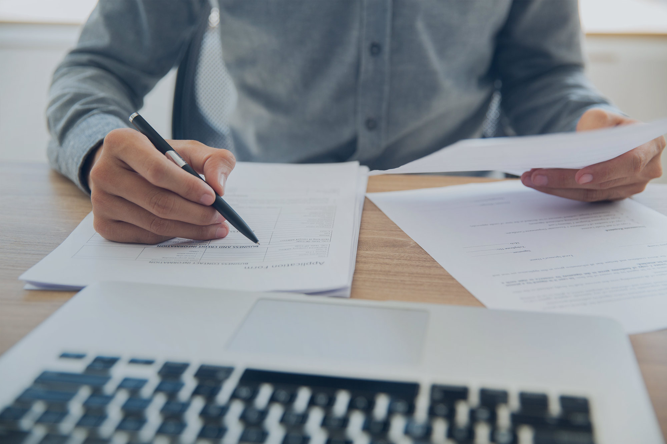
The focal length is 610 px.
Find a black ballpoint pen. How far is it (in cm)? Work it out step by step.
Pixel: (186, 167)
Opposite edges: (132, 115), (258, 243)
Span in pixels = sqrt((258 - 132)**2 + (243 - 115)**2) = 180 px
Actual span ~ 13.1 cm
Distance from the camera = focal length * actual span / span in pixels = 610 * 13.1 / 180 = 44.4 cm
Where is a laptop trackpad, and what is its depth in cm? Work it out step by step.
Pixel: (332, 331)
Opposite edges: (238, 327), (423, 335)
Span in pixels = sqrt((423 - 238)**2 + (335 - 327)**2) = 185 px
Actual span ~ 9.8 cm
Distance from the camera = focal length * actual span / span in pixels = 610 * 9.8 / 185 = 32.3 cm
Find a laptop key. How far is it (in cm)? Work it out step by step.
Pixel: (330, 383)
Opposite edges: (242, 375), (418, 390)
Span in pixels = sqrt((418 - 242)**2 + (390 - 375)**2) = 177 px
Actual span ~ 8.3 cm
Distance from the camera = focal length * actual span / span in pixels = 610 * 8.3 / 177 = 28.6 cm
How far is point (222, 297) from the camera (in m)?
0.354
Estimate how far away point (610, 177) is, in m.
0.479
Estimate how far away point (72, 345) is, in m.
0.309
